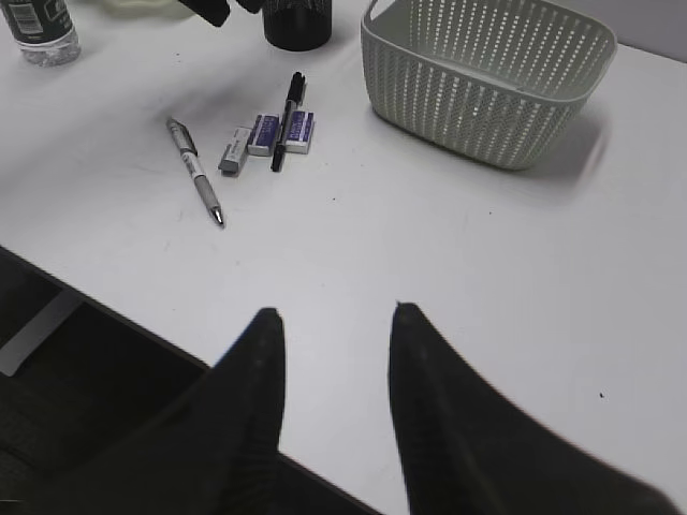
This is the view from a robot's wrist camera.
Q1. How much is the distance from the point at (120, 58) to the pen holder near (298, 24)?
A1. about 19.1 centimetres

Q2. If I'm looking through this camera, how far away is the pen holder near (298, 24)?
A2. about 55.9 centimetres

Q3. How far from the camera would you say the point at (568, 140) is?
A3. about 50.6 centimetres

